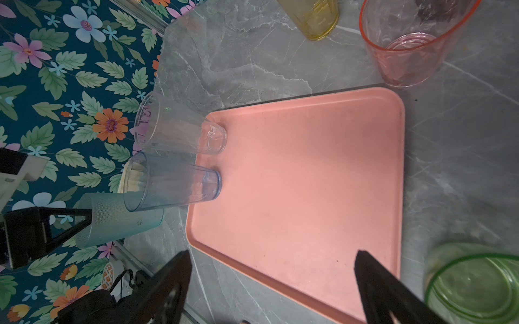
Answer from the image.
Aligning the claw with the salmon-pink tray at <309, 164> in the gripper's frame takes 0.06 meters right and 0.04 meters down.
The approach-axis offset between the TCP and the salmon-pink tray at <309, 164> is 0.18 meters.
